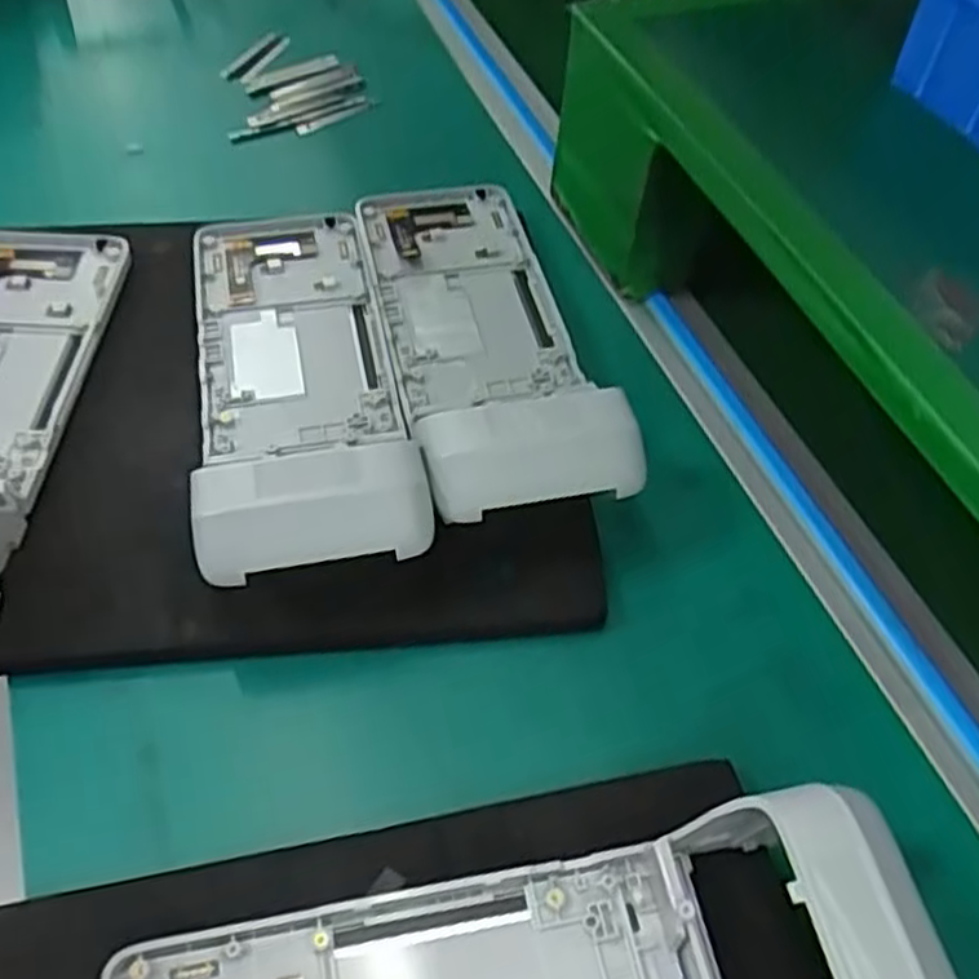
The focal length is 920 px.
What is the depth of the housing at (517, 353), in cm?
40.4
